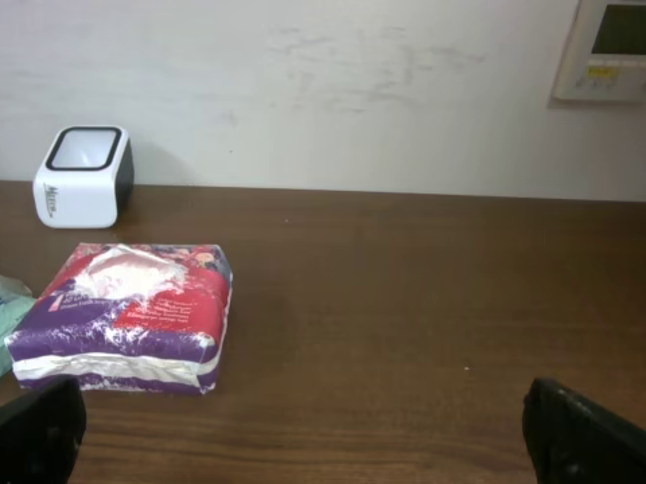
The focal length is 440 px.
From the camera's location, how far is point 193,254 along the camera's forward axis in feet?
1.151

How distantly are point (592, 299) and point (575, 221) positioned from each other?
194 millimetres

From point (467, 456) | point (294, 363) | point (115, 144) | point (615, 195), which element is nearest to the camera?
point (467, 456)

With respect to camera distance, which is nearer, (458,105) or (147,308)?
(147,308)

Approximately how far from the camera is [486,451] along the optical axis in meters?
0.280

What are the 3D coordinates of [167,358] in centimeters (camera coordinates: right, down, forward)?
(-10.1, 7.6, 27.8)

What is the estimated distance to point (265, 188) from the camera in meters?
0.624

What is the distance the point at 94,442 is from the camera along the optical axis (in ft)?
0.860

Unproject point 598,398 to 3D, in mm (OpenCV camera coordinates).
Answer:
(199, 114, 326)

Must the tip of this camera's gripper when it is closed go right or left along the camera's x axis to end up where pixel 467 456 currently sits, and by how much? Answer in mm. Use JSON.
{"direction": "right", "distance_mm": 95}

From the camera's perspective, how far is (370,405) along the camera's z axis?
12.01 inches

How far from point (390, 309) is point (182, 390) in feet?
0.637

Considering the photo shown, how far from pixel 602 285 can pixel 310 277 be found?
30.0cm

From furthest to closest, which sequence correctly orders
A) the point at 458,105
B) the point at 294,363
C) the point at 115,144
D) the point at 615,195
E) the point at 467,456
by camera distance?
the point at 615,195, the point at 458,105, the point at 115,144, the point at 294,363, the point at 467,456

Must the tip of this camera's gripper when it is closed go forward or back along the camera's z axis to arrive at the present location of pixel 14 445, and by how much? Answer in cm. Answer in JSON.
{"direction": "back", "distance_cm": 2.4}

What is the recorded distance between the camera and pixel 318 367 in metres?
0.332

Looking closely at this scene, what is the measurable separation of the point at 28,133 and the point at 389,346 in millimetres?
560

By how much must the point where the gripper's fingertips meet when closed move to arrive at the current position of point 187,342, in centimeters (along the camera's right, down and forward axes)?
(-8.2, 3.0, 18.1)

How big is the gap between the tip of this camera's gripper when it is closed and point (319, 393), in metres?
0.227

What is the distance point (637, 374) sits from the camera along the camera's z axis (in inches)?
13.87

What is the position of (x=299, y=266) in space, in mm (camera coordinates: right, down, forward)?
(-25, 26, 454)

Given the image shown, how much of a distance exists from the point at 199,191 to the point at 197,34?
0.202 m

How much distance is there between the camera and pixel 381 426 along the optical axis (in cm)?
29.0

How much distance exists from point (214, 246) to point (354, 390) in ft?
0.537

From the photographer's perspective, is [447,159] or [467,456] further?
[447,159]

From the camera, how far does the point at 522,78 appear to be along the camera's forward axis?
574 mm

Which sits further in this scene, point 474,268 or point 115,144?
point 115,144
